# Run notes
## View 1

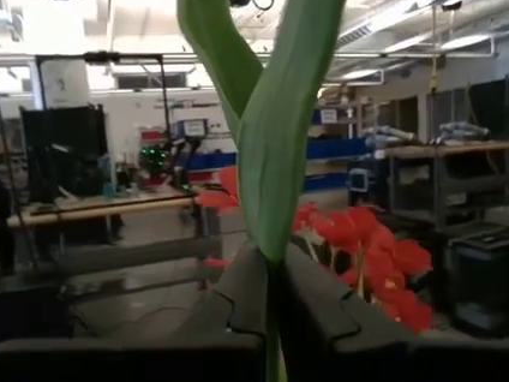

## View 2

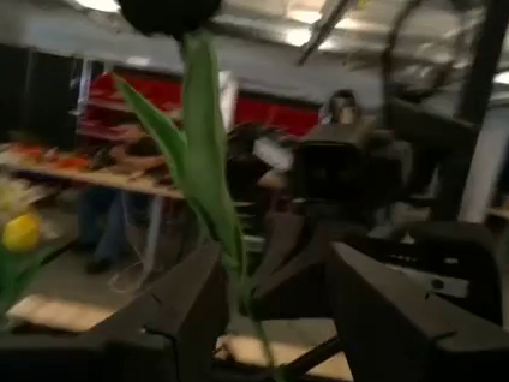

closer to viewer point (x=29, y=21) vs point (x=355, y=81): point (x=29, y=21)
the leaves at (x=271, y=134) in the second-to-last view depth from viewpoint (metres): 0.08
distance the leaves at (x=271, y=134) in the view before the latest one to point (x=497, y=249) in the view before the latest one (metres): 2.50
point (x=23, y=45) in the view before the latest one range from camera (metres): 4.46
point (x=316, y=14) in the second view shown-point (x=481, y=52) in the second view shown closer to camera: point (x=481, y=52) in the second view shown
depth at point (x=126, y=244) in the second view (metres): 3.13
